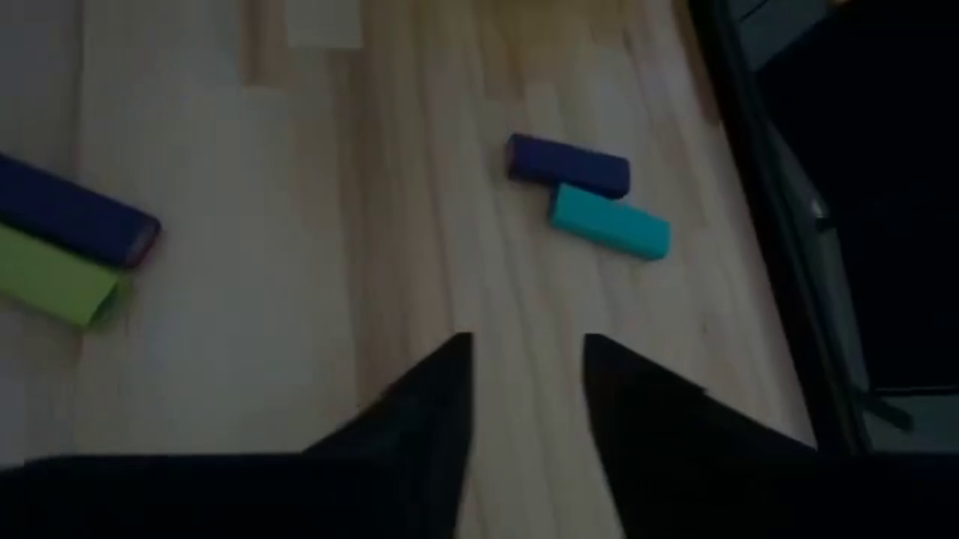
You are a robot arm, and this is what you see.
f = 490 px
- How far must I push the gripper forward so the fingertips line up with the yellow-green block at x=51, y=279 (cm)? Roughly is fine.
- 8 cm
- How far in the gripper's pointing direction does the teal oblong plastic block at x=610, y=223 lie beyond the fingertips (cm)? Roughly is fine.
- 18 cm
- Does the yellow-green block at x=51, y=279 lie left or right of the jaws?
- left
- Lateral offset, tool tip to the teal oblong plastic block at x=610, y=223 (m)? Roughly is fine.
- 0.06 m to the right
